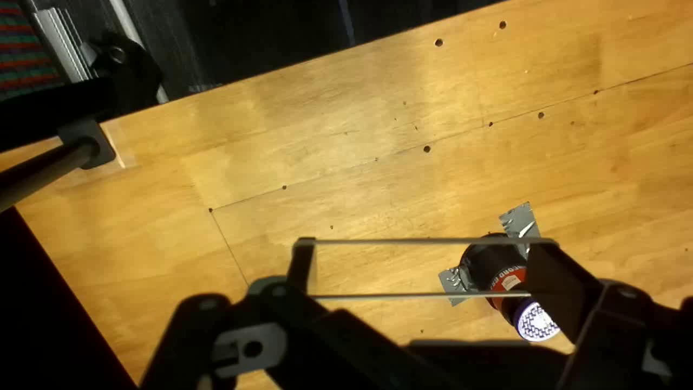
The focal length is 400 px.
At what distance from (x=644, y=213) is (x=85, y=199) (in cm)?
79.7

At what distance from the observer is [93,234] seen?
1.752ft

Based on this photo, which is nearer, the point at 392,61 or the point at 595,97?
the point at 392,61

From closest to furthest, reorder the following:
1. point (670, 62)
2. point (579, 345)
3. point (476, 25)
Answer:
point (579, 345)
point (476, 25)
point (670, 62)

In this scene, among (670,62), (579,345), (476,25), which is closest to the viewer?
(579,345)

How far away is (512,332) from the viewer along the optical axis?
66.6 cm

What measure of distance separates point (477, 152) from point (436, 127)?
7.0 cm

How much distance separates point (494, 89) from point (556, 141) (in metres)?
0.122

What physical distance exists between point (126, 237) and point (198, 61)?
90.3 centimetres

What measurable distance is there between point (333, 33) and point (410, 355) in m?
1.323

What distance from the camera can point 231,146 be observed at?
505 mm

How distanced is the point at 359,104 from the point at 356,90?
0.72 inches

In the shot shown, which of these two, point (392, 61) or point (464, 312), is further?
point (464, 312)

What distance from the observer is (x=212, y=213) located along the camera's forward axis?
0.537m

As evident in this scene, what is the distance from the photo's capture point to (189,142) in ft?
1.635

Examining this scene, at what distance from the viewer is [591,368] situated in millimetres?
77

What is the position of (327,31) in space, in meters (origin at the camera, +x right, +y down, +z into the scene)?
(-0.065, -0.532, 1.276)

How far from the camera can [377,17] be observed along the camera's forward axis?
1.272m

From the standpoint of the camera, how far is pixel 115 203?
1.707 feet

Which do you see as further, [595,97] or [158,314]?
[158,314]

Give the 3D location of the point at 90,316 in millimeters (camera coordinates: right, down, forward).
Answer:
(-376, 175, 582)

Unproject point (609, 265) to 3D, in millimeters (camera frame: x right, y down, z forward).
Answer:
(420, 110, 637)

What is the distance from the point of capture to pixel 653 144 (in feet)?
1.850
